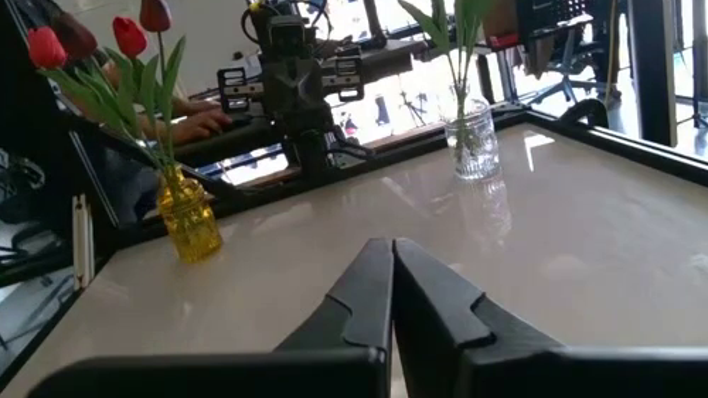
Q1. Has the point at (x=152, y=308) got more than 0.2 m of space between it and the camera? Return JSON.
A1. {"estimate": true}

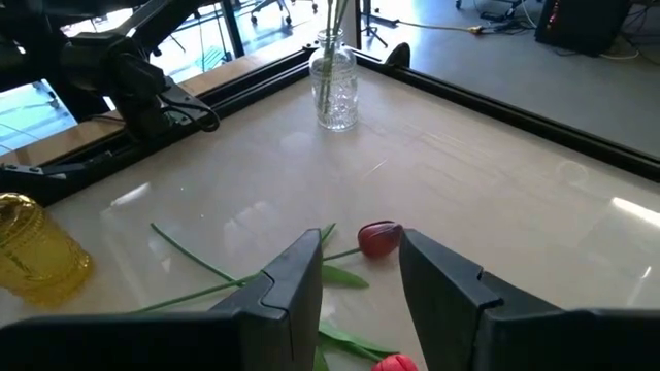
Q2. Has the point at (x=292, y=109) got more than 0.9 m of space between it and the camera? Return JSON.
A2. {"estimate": false}

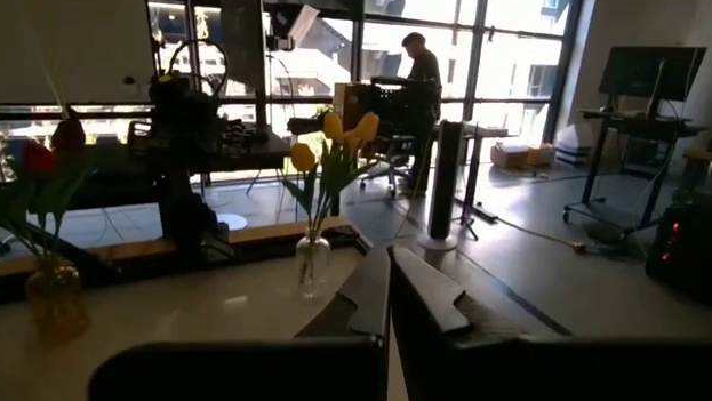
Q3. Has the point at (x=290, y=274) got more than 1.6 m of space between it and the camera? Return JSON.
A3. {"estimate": false}

